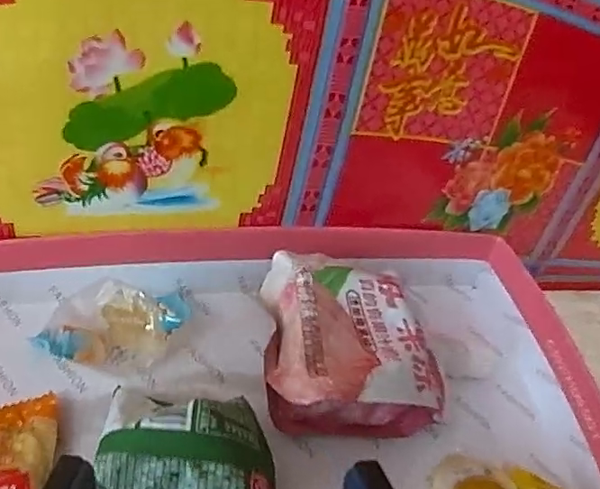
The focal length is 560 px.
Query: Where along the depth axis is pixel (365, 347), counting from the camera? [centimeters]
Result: roughly 19.7 cm
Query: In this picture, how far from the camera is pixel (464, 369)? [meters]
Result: roughly 0.227 m
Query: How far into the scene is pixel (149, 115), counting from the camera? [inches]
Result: roughly 7.3 in
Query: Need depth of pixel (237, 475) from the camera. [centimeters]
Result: roughly 14.8 cm
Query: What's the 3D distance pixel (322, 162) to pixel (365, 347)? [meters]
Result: roughly 0.074 m
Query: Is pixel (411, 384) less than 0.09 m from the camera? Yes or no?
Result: no
